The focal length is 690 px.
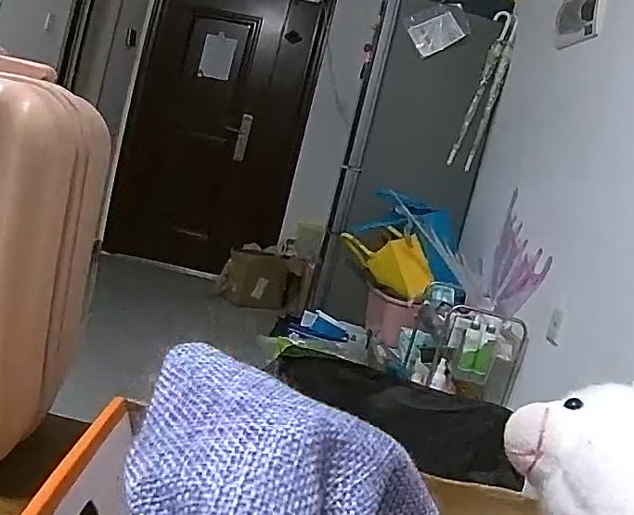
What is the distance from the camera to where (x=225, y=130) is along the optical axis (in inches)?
184.49

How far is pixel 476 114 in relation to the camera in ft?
9.682

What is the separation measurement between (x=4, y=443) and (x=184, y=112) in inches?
176.60

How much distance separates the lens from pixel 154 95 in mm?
4621

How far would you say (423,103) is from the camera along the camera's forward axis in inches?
115.64

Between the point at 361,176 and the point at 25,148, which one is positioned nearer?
the point at 25,148

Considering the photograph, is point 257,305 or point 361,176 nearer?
point 361,176

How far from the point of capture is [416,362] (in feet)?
7.370

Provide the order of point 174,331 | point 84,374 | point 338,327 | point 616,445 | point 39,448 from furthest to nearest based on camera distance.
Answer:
point 174,331 > point 338,327 > point 84,374 > point 39,448 > point 616,445

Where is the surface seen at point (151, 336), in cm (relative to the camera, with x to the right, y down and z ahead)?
(-78.6, 36.8, 323.6)

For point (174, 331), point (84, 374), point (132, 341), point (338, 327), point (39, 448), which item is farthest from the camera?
point (174, 331)

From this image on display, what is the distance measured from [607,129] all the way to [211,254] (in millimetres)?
3435

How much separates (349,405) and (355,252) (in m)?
1.593

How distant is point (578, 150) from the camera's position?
194.3cm

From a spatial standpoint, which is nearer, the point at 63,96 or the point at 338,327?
the point at 63,96

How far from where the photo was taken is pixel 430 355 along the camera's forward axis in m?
2.114

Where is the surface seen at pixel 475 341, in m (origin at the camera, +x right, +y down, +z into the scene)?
(0.439, 0.221, 1.874)

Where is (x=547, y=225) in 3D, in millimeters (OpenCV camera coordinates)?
(706, -116, 2063)

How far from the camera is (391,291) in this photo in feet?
8.757

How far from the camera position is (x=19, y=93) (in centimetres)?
33.3

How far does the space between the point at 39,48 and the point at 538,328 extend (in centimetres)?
242.5

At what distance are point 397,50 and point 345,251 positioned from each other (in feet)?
2.963

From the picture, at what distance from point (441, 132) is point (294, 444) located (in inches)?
115.78
